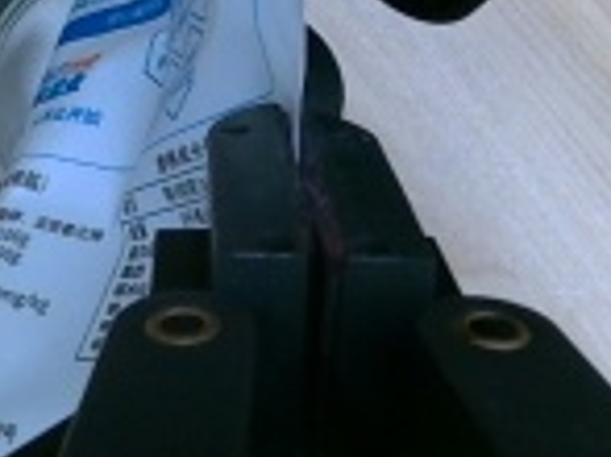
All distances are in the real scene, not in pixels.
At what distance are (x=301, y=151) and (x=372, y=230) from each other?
0.021m

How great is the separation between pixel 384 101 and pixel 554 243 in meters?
0.065

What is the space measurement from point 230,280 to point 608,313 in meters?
0.220

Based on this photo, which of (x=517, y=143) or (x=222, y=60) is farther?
(x=517, y=143)

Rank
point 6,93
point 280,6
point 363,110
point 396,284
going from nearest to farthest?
1. point 396,284
2. point 280,6
3. point 6,93
4. point 363,110

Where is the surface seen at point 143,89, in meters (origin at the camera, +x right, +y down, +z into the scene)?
(-0.025, -0.022, 0.138)

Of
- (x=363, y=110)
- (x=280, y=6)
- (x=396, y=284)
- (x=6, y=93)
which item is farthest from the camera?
(x=363, y=110)

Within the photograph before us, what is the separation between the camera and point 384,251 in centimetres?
8.1

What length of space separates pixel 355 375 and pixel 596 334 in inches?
8.29

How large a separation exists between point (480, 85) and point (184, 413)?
0.741ft

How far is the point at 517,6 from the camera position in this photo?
0.909 feet

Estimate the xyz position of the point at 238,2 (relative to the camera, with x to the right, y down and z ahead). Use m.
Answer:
(-0.008, -0.028, 0.110)

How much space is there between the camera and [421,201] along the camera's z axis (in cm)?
27.0

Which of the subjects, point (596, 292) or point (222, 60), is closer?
point (222, 60)

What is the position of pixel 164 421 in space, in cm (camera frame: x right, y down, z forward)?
(-1.0, 1.3, 6.3)

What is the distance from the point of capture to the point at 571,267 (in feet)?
0.906

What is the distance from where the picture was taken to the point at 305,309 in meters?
0.082

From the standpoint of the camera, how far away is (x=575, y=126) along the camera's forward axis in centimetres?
27.8

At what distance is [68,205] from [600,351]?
0.634ft

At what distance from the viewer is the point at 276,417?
0.083m

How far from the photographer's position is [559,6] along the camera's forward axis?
27.9 cm

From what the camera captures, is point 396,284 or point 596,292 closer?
point 396,284

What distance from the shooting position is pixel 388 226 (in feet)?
0.277
